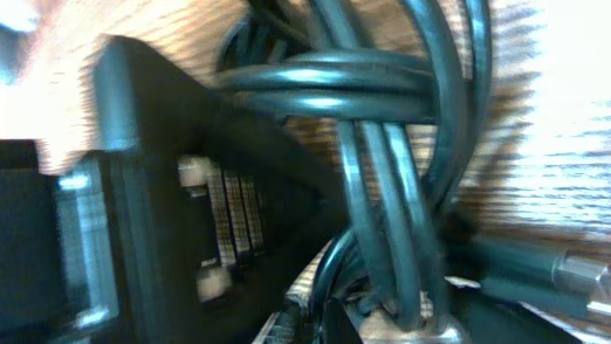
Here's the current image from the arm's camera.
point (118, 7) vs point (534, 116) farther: point (118, 7)
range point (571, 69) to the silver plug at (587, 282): 5.1 cm
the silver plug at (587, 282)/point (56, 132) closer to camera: the silver plug at (587, 282)
